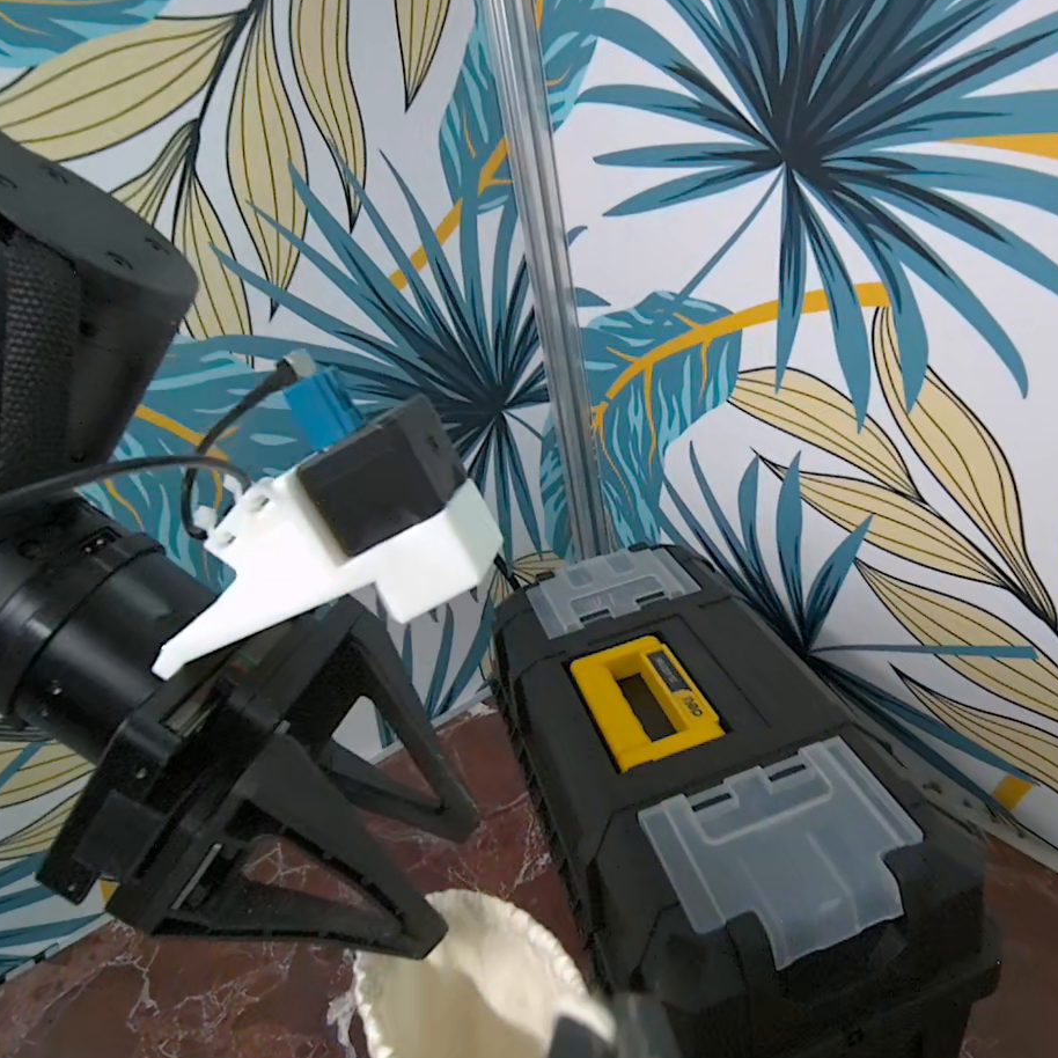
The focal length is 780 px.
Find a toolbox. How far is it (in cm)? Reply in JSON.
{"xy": [776, 880], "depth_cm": 39.0}
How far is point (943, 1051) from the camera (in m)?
0.46
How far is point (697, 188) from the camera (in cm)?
65.2
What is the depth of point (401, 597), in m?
0.20
